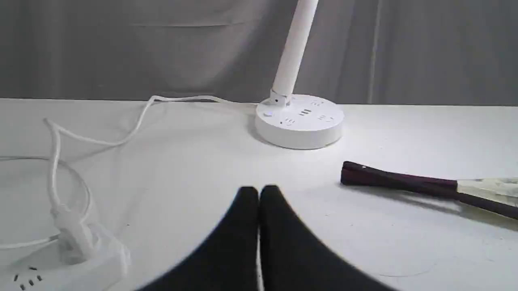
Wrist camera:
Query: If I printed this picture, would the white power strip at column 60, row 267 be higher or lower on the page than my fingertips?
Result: lower
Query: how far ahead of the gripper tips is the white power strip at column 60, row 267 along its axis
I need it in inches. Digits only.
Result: 5.9
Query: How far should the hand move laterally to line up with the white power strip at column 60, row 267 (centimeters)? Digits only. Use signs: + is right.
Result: -16.6
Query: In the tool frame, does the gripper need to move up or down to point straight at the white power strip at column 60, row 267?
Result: down
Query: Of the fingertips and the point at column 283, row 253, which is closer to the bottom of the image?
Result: the point at column 283, row 253
